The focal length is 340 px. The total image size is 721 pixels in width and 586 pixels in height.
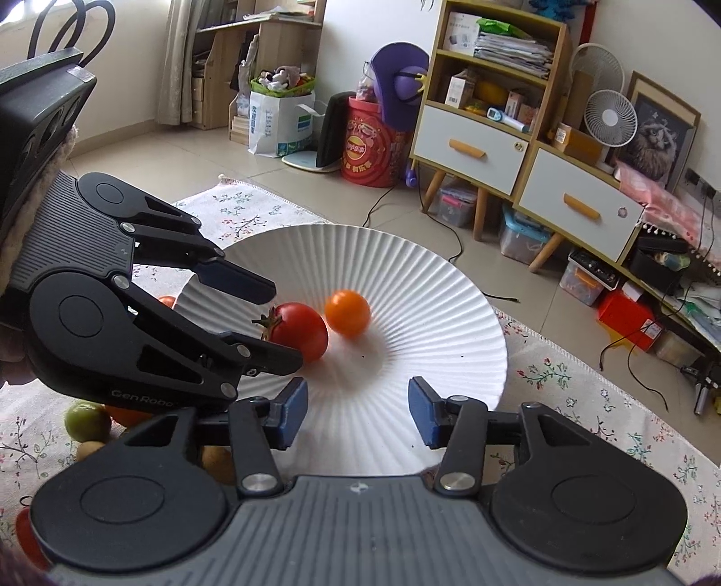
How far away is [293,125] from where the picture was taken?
1.33 m

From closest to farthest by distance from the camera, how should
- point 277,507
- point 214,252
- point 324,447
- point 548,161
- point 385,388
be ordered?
point 277,507, point 324,447, point 214,252, point 385,388, point 548,161

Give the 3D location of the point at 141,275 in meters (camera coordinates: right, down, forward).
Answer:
(-0.194, -0.027, 0.257)

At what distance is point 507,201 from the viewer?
40.03 inches

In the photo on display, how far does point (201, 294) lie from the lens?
20.0 centimetres

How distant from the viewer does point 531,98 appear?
84.2 cm

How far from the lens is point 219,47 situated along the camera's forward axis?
1421mm

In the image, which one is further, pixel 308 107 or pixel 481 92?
pixel 308 107

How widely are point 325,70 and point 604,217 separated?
1.38 metres

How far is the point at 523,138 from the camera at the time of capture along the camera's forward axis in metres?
0.77

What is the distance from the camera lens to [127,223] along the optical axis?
0.13 metres

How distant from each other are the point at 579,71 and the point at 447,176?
60.2 cm

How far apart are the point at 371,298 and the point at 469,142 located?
0.86m

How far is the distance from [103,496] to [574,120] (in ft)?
3.76

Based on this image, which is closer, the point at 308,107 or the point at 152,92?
the point at 308,107

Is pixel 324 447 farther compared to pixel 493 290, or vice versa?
pixel 493 290

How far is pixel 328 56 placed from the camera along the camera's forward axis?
128.3cm

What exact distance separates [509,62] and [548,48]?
131 millimetres

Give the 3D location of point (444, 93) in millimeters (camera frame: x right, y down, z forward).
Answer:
(281, -682, 898)

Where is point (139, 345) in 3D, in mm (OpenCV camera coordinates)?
(-73, 13, 94)

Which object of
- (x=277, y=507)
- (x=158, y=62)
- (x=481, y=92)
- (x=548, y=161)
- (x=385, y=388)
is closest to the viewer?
(x=277, y=507)

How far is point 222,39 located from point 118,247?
2.13 meters

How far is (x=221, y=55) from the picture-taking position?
146.9cm
